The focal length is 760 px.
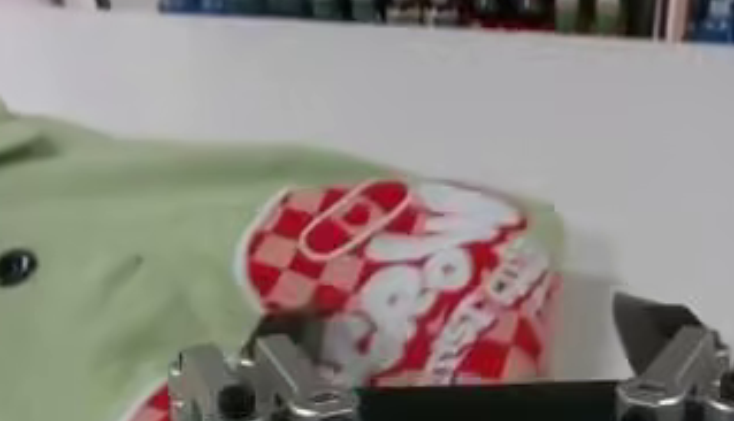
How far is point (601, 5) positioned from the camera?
3.923 ft

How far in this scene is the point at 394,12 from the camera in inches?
51.33

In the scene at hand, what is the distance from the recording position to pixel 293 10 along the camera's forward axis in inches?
53.91

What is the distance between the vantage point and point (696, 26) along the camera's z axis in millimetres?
1155

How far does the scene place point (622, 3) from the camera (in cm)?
120.2

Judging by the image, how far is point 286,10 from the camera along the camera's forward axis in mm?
1371
